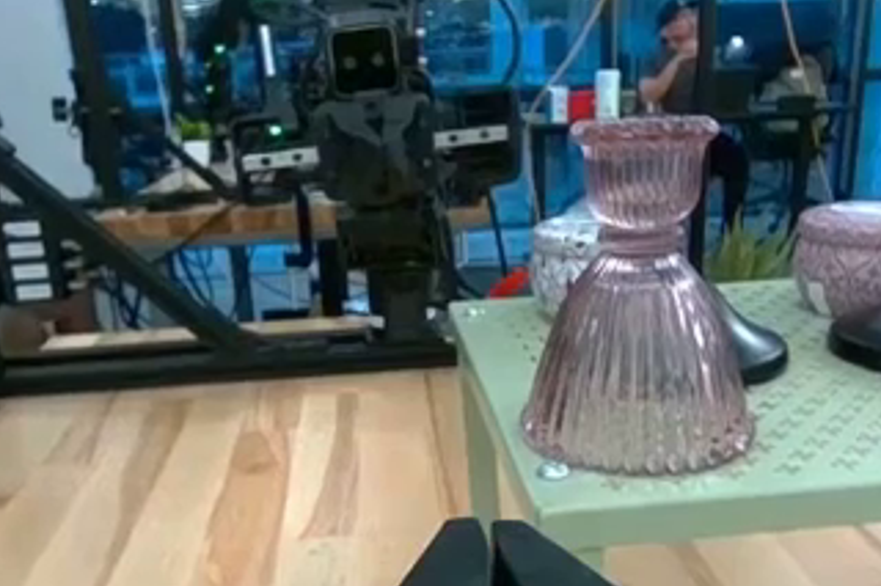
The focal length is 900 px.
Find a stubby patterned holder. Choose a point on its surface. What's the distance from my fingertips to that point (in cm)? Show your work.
Where the fingertips would meet: at (508, 569), depth ~ 10.9 cm
Stubby patterned holder: at (634, 411), depth ~ 24.2 cm
Forward = object depth - fingertip depth = 24.2 - 10.9 = 13.3 cm
Right of the fingertips ~ 4.7 cm
Down from the fingertips ~ -2.0 cm
Total distance = sqrt(forward**2 + right**2 + down**2) = sqrt(13.3**2 + 4.7**2 + (-2.0)**2) = 14.2 cm
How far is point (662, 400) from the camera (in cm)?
24.2
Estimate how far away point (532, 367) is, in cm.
33.5
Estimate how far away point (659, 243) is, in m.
0.24
